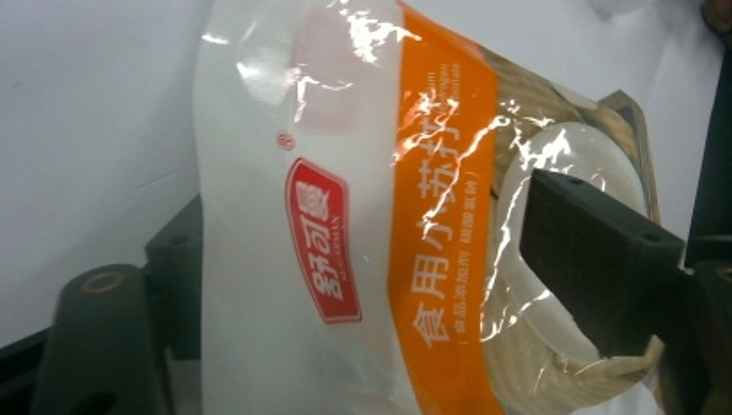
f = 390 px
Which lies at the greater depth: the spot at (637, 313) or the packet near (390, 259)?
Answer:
The packet near (390, 259), it's more distant.
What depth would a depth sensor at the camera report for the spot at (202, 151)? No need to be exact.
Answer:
I'd estimate 4 in.
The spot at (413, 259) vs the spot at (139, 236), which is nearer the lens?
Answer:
That would be the spot at (139, 236).
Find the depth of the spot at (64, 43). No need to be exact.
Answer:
The spot at (64, 43) sits about 4 in away.
